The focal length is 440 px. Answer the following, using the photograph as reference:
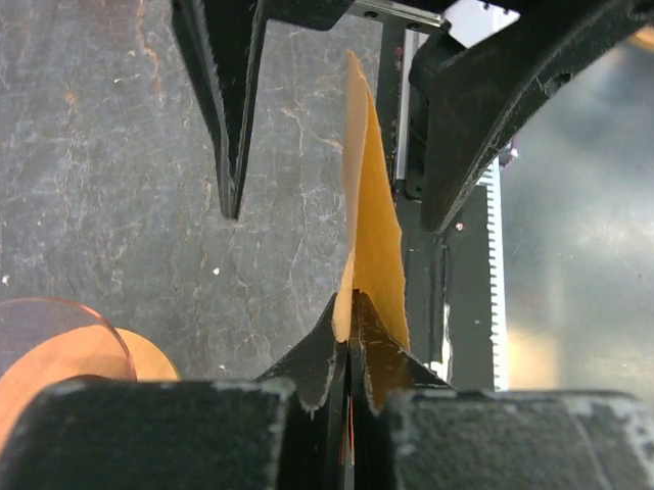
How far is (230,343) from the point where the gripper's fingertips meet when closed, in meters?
0.319

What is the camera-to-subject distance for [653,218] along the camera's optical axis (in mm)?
522

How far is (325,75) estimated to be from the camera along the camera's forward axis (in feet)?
1.923

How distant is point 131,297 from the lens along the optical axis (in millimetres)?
454

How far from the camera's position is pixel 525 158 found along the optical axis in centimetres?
54.7

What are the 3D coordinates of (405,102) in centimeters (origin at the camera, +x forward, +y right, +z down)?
(57.2, 10.3, -18.6)

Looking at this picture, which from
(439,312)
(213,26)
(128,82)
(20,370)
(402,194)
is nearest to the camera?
(213,26)

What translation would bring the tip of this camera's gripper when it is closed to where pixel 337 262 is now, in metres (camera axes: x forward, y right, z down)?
(0.331, 0.004, 0.000)

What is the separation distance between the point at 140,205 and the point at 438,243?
33.2cm

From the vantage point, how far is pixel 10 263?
46.2cm

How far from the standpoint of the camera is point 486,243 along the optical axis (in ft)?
1.619

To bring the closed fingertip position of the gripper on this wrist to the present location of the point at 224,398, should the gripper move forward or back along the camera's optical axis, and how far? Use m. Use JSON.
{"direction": "back", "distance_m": 0.115}

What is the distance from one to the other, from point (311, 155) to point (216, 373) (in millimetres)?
267

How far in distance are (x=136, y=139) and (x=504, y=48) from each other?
476 mm

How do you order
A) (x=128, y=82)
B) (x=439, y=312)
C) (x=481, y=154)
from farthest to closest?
(x=128, y=82) > (x=439, y=312) > (x=481, y=154)

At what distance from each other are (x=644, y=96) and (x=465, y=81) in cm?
60.9

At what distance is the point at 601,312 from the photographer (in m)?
0.469

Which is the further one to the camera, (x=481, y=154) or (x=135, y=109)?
(x=135, y=109)

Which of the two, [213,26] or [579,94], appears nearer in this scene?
[213,26]

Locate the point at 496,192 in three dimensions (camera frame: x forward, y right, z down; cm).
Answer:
(52.4, 20.6, -6.4)

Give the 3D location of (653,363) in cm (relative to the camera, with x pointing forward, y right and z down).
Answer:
(44.8, 35.1, 12.8)

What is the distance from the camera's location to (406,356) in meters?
0.089

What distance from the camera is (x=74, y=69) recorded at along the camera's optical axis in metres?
0.565

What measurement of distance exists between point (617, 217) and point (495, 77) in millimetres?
471

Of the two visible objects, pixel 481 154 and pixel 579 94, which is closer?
pixel 481 154

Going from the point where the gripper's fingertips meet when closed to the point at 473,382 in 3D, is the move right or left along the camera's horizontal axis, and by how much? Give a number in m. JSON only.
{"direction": "right", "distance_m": 0.139}

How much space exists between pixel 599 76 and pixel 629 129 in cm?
9.6
